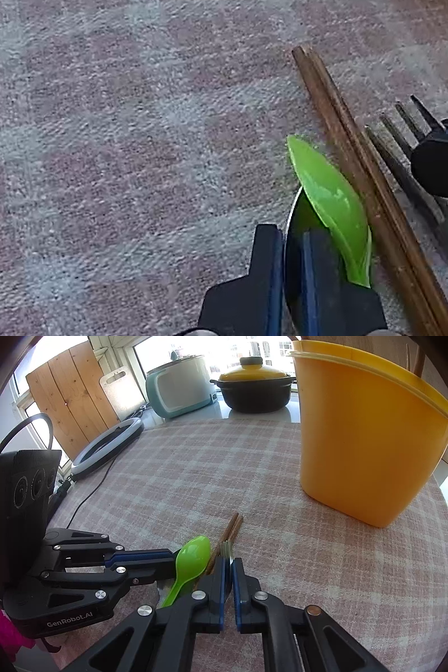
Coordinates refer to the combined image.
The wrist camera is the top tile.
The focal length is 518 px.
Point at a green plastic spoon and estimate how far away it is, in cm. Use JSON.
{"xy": [334, 207], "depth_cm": 12.8}
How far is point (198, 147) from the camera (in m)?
0.15
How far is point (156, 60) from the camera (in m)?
0.16
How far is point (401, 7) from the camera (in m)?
0.21
